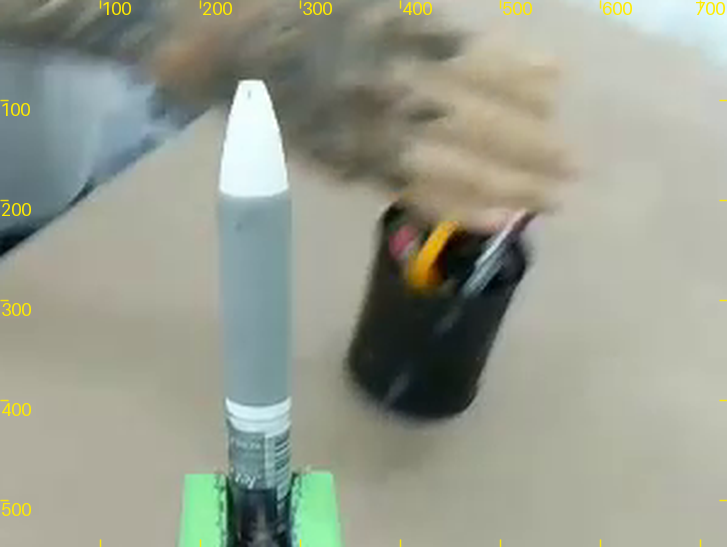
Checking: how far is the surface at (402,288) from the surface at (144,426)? They're about 0.155 m apart.
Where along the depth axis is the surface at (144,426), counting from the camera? 0.454 m, roughly.
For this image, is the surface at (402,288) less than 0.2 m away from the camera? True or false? false
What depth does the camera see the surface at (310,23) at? That's 0.386 m.
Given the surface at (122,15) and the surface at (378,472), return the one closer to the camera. The surface at (122,15) is closer to the camera.
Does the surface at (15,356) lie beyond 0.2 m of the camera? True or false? true
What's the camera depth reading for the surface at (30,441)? I'd say 0.434 m.
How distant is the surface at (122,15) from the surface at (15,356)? Roughly 0.206 m.
